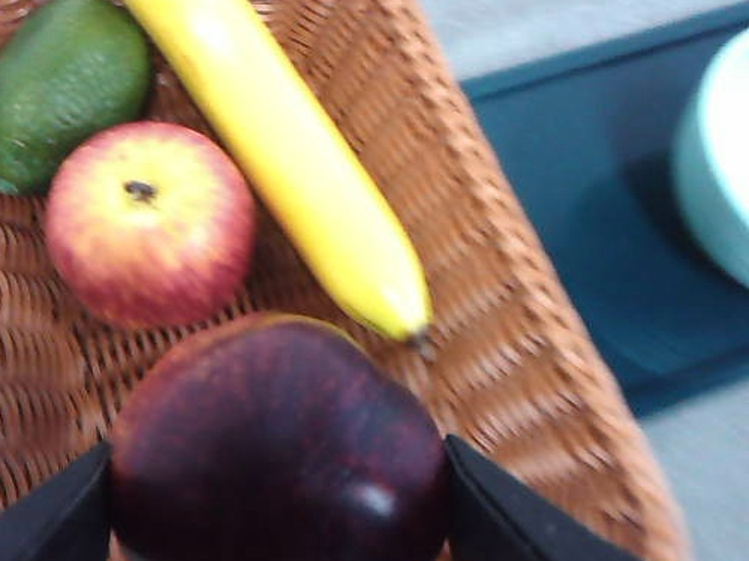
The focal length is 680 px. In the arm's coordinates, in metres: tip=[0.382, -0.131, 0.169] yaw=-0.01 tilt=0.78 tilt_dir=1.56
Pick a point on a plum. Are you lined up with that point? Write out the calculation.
Plum: pixel (279, 491)
Spot straight below the gripper: (286, 458)
Gap right in the picture ≈ -0.001 m
Gap up in the picture ≈ -0.009 m
Picture right, in the arm's axes = (cos(yaw), sin(yaw)) = (cos(-0.01), sin(-0.01)) = (1.000, -0.010)
Picture up, in the arm's axes = (-sin(yaw), cos(yaw)) = (0.010, 1.000)
Move = gap right · picture right + gap up · picture up = -0.001 · (1.000, -0.010) + (-0.009) · (0.010, 1.000) = (-0.001, -0.009) m
New position = tip + move = (0.382, -0.131) + (-0.001, -0.009) = (0.381, -0.140) m
Distance to move = √((-0.001)² + (-0.009)²) = 0.009 m
Lined up (within 0.02 m)? 0.009 < 0.02, so yes
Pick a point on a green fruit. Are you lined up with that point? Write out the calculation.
Green fruit: pixel (60, 87)
Spot straight below the gripper: (286, 458)
Gap right in the picture ≈ -0.079 m
Gap up in the picture ≈ 0.145 m
Picture right, in the arm's axes = (cos(yaw), sin(yaw)) = (cos(-0.01), sin(-0.01)) = (1.000, -0.010)
Picture up, in the arm's axes = (-sin(yaw), cos(yaw)) = (0.010, 1.000)
Move = gap right · picture right + gap up · picture up = -0.079 · (1.000, -0.010) + 0.145 · (0.010, 1.000) = (-0.078, 0.146) m
New position = tip + move = (0.382, -0.131) + (-0.078, 0.146) = (0.304, 0.015) m
Distance to move = √((-0.078)² + 0.146²) = 0.166 m
Lined up (within 0.02 m)? 0.166 ≥ 0.02, so no
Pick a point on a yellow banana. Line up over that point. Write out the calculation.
Yellow banana: pixel (270, 132)
Spot straight below the gripper: (286, 458)
Gap right in the picture ≈ -0.005 m
Gap up in the picture ≈ 0.134 m
Picture right, in the arm's axes = (cos(yaw), sin(yaw)) = (cos(-0.01), sin(-0.01)) = (1.000, -0.010)
Picture up, in the arm's axes = (-sin(yaw), cos(yaw)) = (0.010, 1.000)
Move = gap right · picture right + gap up · picture up = -0.005 · (1.000, -0.010) + 0.134 · (0.010, 1.000) = (-0.004, 0.134) m
New position = tip + move = (0.382, -0.131) + (-0.004, 0.134) = (0.378, 0.003) m
Distance to move = √((-0.004)² + 0.134²) = 0.134 m
Already lined up (within 0.02 m)? 0.134 ≥ 0.02, so no
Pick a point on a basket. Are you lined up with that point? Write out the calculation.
Basket: pixel (540, 370)
Spot straight below the gripper: (286, 458)
Gap right in the picture ≈ 0.083 m
Gap up in the picture ≈ 0.045 m
Picture right, in the arm's axes = (cos(yaw), sin(yaw)) = (cos(-0.01), sin(-0.01)) = (1.000, -0.010)
Picture up, in the arm's axes = (-sin(yaw), cos(yaw)) = (0.010, 1.000)
Move = gap right · picture right + gap up · picture up = 0.083 · (1.000, -0.010) + 0.045 · (0.010, 1.000) = (0.083, 0.044) m
New position = tip + move = (0.382, -0.131) + (0.083, 0.044) = (0.465, -0.087) m
Distance to move = √(0.083² + 0.044²) = 0.094 m
Lined up (within 0.02 m)? 0.094 ≥ 0.02, so no
